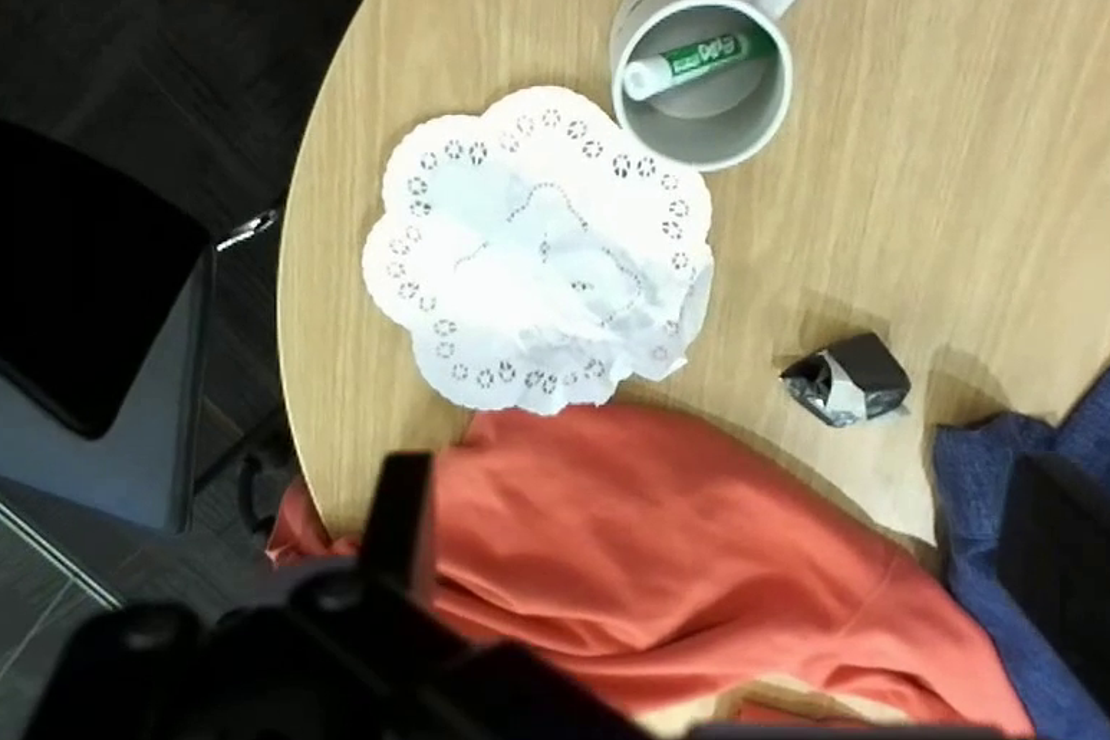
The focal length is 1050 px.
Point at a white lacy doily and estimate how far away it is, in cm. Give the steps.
Position in the image: (537, 257)
Edges: (364, 250), (710, 250)
Apparent size = 710 - 364 = 346 px
Physical size: about 22.2 cm
Depth = focal length * physical size / apparent size = 1050 * 22.2 / 346 = 67.4 cm
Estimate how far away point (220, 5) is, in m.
1.41
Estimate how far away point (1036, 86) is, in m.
0.60
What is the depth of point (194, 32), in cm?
142.6
